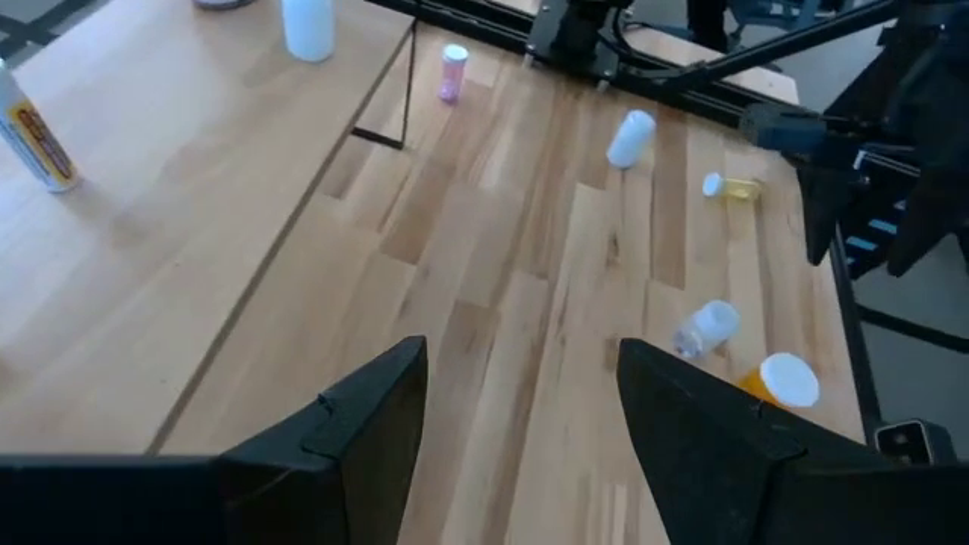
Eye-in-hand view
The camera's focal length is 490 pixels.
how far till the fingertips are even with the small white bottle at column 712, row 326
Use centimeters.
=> About 28.7 centimeters.
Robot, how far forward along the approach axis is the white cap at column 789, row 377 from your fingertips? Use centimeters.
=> About 24.5 centimeters.
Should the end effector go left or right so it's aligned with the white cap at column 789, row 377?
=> Right.
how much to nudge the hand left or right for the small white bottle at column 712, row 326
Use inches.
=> Right: 7.2 inches.
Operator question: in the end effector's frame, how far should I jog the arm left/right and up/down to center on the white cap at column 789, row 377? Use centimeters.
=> Right: 23.2 centimeters / down: 15.5 centimeters.
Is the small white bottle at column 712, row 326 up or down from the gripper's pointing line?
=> Down.
